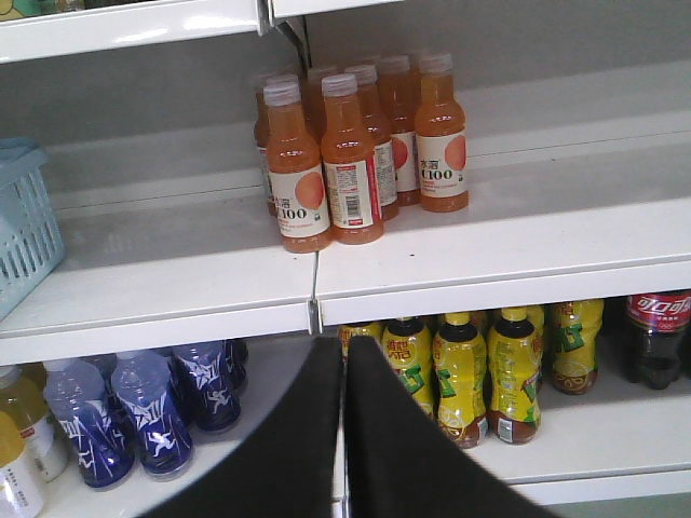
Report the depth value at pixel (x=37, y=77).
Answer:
31.5in
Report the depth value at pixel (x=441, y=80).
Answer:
25.8in
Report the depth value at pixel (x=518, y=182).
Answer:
30.5in
